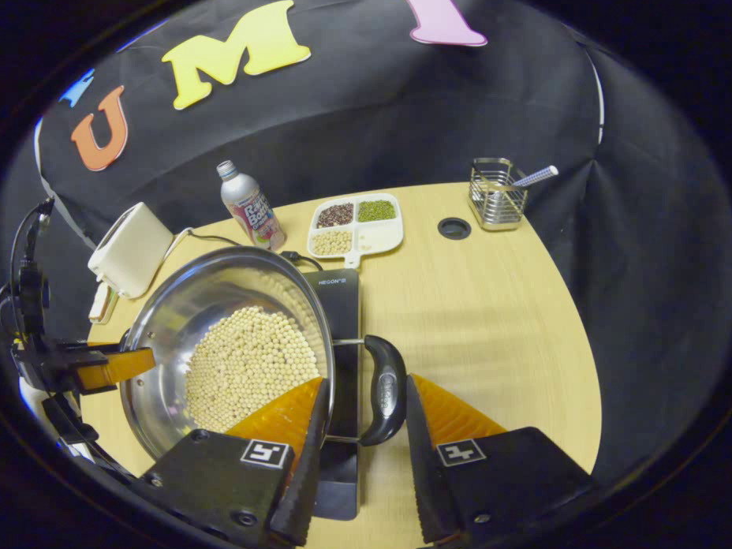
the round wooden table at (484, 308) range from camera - 29 centimetres
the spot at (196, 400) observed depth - 21 centimetres
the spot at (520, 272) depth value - 31 centimetres
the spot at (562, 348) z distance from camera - 23 centimetres
